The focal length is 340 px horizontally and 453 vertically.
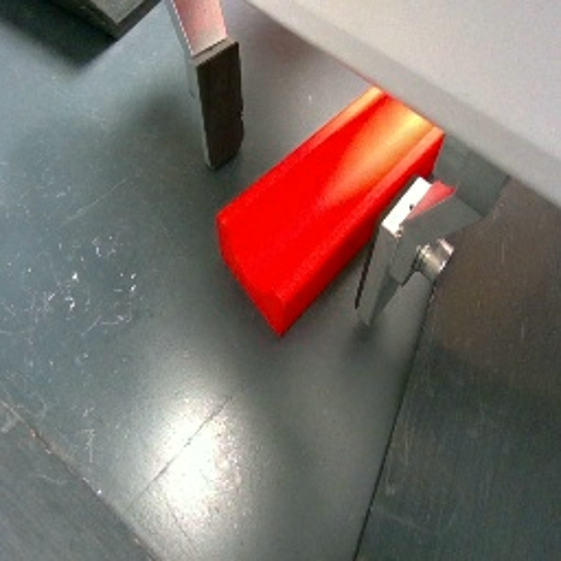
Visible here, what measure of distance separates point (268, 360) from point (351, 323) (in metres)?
0.036

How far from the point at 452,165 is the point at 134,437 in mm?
119

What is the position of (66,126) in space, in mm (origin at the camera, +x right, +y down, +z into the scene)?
(-108, -60, 176)

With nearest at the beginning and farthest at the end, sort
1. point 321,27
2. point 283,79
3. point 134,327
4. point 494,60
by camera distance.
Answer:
point 494,60 → point 321,27 → point 134,327 → point 283,79

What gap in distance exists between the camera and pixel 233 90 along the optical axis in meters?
0.161

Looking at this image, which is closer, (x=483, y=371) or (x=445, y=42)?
(x=445, y=42)

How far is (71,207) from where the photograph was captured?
0.156 meters

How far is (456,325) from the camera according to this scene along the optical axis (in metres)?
0.120

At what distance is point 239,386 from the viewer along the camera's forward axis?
0.417 feet

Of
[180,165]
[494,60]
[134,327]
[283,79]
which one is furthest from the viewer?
[283,79]

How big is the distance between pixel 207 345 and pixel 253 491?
44 millimetres

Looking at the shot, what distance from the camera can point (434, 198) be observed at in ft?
0.319

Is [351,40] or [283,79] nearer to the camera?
[351,40]

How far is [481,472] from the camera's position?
89mm

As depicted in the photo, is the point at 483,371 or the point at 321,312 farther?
the point at 321,312

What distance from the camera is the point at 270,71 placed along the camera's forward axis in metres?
0.200

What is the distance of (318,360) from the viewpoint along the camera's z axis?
13.2 centimetres

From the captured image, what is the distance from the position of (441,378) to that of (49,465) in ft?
0.409

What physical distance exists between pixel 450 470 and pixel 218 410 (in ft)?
0.247

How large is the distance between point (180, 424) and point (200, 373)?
1.5cm

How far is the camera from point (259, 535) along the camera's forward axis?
4.27 inches

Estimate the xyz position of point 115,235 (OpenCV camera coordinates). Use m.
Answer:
(-0.070, -0.015, 0.151)

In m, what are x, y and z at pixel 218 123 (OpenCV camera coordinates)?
(-0.027, -0.056, 0.163)
